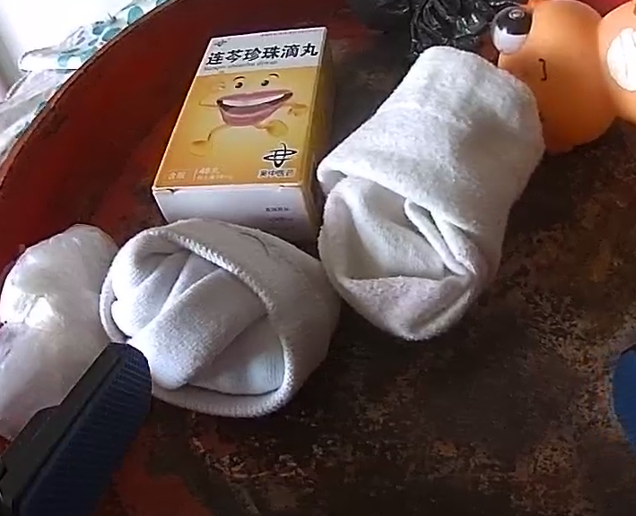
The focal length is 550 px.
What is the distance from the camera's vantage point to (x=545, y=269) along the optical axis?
0.17 meters

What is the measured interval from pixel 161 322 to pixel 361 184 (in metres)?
0.06

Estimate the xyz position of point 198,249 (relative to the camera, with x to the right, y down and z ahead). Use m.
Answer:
(-0.029, -0.002, 0.133)

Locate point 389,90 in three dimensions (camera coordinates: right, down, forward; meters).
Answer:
(0.030, -0.071, 0.226)

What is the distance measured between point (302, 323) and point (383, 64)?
148mm

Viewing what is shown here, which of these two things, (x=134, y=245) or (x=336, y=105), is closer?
(x=134, y=245)

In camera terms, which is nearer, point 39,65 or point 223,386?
point 223,386

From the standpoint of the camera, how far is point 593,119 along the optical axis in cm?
15.7

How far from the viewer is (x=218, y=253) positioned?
5.25 inches

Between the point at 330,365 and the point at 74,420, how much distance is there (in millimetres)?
90

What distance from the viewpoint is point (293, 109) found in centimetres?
18.2

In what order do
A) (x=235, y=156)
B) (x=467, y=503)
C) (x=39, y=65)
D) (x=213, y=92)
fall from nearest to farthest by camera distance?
(x=467, y=503), (x=235, y=156), (x=213, y=92), (x=39, y=65)

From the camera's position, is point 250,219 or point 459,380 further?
point 250,219

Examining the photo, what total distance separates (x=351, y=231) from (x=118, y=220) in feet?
0.35

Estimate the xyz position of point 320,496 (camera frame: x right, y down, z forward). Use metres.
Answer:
(-0.001, 0.065, 0.140)

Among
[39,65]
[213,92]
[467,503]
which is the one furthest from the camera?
[39,65]

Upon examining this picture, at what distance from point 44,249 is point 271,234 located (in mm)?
68

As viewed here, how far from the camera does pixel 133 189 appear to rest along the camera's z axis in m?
0.22

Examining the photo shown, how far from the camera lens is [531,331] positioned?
156 millimetres

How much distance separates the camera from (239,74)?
19.8 cm

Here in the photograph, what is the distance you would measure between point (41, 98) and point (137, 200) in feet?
1.38

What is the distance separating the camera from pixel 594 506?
0.12 metres

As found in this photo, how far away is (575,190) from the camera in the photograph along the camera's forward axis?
0.595ft
